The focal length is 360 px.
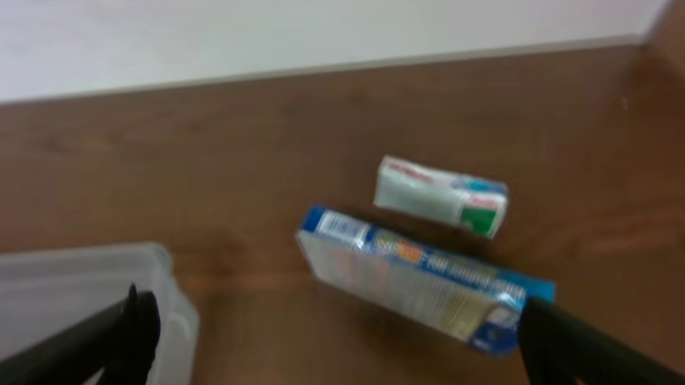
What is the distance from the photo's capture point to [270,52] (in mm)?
511

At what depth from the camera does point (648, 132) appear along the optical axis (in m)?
0.437

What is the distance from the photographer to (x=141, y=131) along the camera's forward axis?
48.6 centimetres

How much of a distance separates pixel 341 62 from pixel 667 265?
44.8 cm

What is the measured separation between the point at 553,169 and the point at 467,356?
9.40 inches

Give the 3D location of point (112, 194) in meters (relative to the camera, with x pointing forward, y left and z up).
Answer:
(0.420, 0.270, -0.002)

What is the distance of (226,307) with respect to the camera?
33.0 cm

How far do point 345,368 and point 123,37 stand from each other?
19.21 inches

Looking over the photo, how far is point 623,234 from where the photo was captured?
354 millimetres

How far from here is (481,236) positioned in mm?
360

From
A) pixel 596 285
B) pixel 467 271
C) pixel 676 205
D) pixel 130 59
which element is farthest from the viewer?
pixel 130 59

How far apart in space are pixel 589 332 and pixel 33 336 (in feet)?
1.382

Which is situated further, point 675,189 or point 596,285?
point 675,189

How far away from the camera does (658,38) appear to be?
54.1 centimetres

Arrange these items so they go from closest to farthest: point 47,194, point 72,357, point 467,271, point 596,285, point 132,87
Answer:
point 72,357
point 467,271
point 596,285
point 47,194
point 132,87

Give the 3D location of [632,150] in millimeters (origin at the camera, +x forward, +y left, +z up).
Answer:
(420, -337, 49)

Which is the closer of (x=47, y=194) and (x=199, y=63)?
(x=47, y=194)

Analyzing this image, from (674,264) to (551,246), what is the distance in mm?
104

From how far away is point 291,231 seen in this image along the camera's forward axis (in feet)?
1.236

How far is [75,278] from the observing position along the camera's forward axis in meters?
0.354

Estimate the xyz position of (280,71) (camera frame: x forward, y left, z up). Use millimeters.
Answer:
(539, 93, 181)

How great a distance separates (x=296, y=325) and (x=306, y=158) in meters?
0.200
